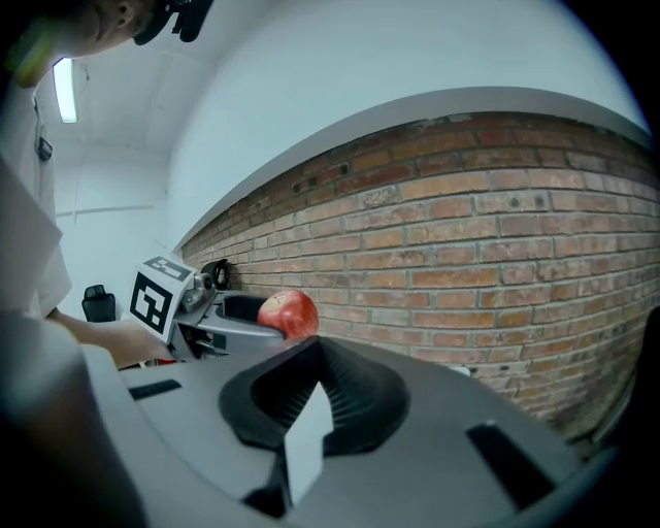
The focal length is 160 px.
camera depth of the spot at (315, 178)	49.3 cm
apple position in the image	(290, 312)
